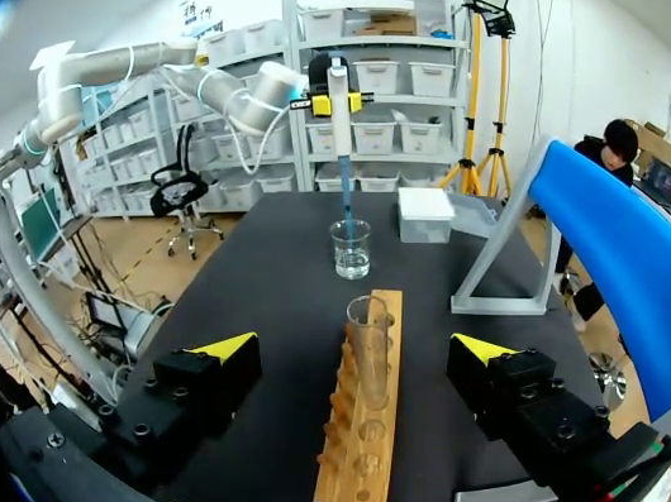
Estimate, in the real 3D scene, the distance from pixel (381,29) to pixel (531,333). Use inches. ~74.5 in
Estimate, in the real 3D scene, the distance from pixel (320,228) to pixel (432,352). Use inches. ~14.5 in
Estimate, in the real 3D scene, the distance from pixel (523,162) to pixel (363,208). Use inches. ~87.2 in
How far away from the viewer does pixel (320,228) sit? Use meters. ~0.594 m
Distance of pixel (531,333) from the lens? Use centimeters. ~30.3 cm
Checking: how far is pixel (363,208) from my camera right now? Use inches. ~25.8 in
